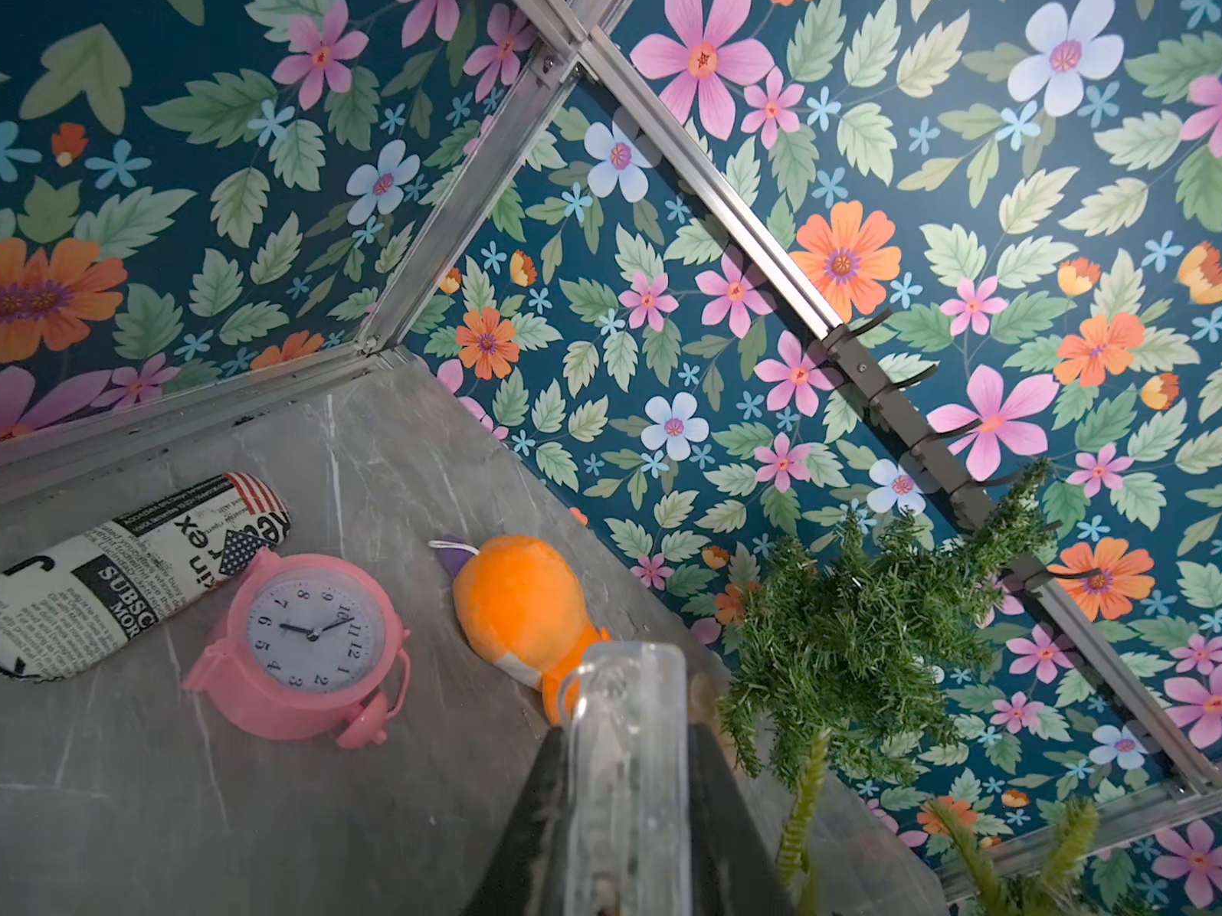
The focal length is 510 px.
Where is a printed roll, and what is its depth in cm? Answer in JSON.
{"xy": [73, 601], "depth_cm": 26.3}
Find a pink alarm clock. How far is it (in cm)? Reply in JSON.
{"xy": [308, 639], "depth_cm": 32.9}
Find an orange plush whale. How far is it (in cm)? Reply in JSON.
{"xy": [528, 626], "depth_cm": 41.7}
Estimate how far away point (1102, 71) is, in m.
0.48
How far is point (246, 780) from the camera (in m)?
0.29
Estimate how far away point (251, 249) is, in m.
0.41
